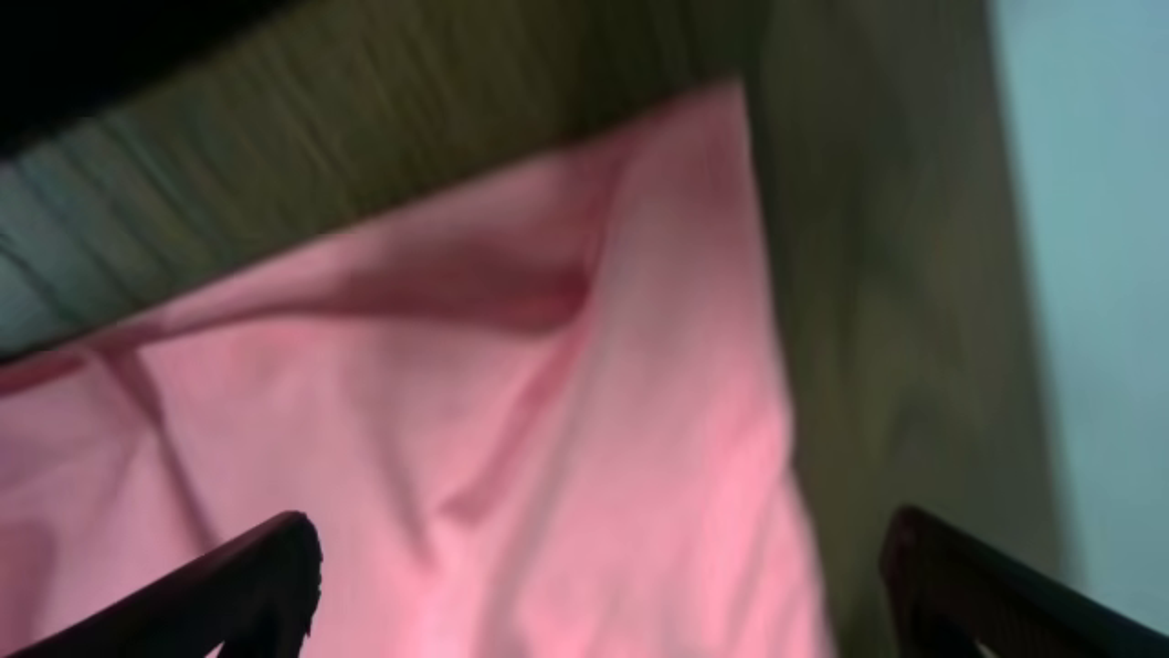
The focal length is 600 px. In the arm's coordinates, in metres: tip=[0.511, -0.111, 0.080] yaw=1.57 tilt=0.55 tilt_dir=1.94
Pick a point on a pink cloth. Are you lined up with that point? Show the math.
Pink cloth: pixel (481, 382)
Where the gripper would land: (438, 380)
Gap right in the picture ≈ 0.012 m
Gap up in the picture ≈ -0.003 m
Picture right, in the arm's axes = (cos(yaw), sin(yaw)) = (cos(1.57), sin(1.57)) = (0.001, 1.000)
Picture up, in the arm's axes = (-sin(yaw), cos(yaw)) = (-1.000, 0.001)
Move = gap right × picture right + gap up × picture up = 0.012 × (0.001, 1.000) + (-0.003) × (-1.000, 0.001) = (0.003, 0.012) m
Target = tip + move = (0.511, -0.111) + (0.003, 0.012) = (0.514, -0.099) m
Distance to move = √(0.003² + 0.012²) = 0.012 m
Lined up (within 0.02 m)? 0.012 < 0.02, so yes
